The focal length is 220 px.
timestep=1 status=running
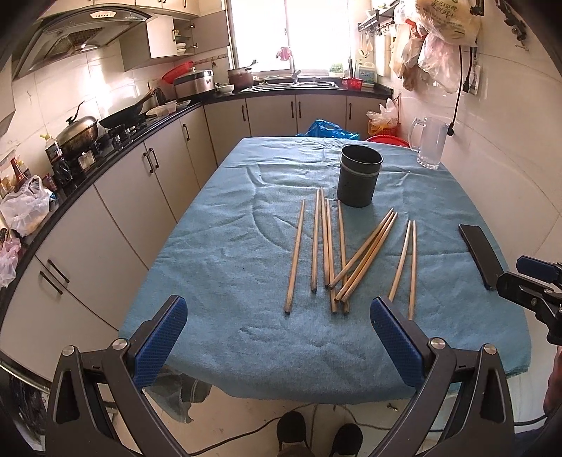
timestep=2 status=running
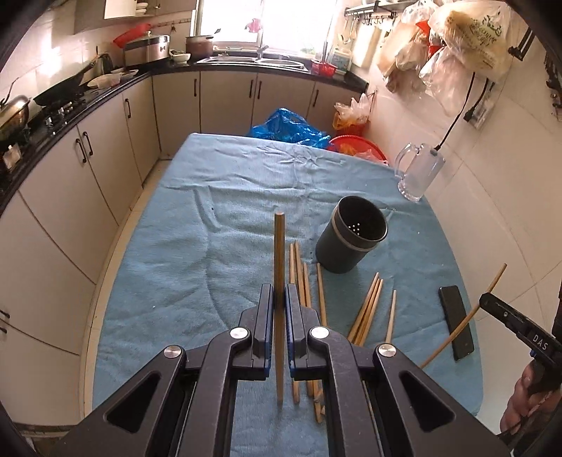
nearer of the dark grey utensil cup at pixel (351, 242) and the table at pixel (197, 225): The dark grey utensil cup.
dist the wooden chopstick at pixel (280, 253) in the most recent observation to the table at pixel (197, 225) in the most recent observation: 26 cm.
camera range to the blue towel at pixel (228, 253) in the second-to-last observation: 34 cm.
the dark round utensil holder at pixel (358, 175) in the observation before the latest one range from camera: 35 cm.
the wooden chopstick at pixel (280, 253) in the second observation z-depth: 12 cm.
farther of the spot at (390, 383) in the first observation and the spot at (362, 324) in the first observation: The spot at (362, 324) in the first observation.
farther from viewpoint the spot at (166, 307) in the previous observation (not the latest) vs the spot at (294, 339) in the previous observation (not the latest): The spot at (294, 339) in the previous observation (not the latest).
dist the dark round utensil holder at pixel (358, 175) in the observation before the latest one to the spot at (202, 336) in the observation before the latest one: 35 cm.
